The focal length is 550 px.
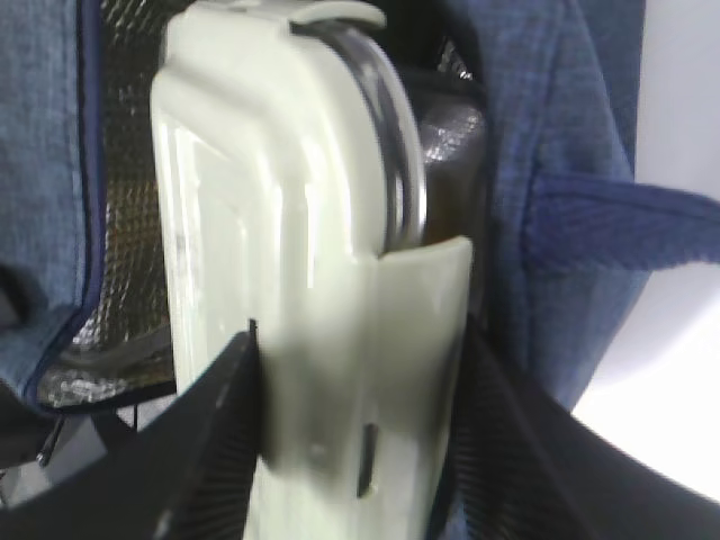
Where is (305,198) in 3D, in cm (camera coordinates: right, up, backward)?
(-1.0, 0.9, -9.4)

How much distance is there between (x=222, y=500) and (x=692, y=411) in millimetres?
198

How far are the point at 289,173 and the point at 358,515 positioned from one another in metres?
0.068

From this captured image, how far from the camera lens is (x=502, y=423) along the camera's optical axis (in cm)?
8.3

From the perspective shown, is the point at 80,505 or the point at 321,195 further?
the point at 321,195

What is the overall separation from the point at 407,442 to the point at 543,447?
0.121 feet

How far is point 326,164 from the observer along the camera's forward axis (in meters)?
0.091

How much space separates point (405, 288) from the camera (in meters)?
0.094

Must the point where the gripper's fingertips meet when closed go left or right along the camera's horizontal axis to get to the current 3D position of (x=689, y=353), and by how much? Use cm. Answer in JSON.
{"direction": "right", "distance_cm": 12.6}

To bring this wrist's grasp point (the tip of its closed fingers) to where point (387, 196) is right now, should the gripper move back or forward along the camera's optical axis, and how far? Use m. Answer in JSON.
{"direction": "back", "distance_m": 0.028}

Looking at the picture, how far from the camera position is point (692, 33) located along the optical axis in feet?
0.681

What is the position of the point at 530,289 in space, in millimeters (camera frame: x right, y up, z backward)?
(36, -9, -117)

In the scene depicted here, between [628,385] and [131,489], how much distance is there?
21.4 cm

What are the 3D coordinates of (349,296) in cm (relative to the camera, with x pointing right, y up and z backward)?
(-0.2, -0.8, -9.3)

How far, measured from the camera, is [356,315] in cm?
9.3

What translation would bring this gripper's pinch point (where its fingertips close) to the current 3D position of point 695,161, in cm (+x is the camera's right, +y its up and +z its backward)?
(12.6, 5.8, -8.8)

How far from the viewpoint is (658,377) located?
220mm

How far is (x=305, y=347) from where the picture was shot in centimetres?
9.9

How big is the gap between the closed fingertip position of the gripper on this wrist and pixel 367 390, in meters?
0.023

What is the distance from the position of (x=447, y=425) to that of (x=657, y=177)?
0.159 meters

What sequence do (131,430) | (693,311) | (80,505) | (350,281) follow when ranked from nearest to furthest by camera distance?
(80,505), (350,281), (693,311), (131,430)

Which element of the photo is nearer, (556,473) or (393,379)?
(556,473)

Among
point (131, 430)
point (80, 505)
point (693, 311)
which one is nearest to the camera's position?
point (80, 505)

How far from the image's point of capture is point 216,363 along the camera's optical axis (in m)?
0.099

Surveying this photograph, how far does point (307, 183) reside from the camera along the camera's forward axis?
0.305 ft

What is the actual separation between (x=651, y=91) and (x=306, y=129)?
18.0 cm

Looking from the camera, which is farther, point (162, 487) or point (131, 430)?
point (131, 430)
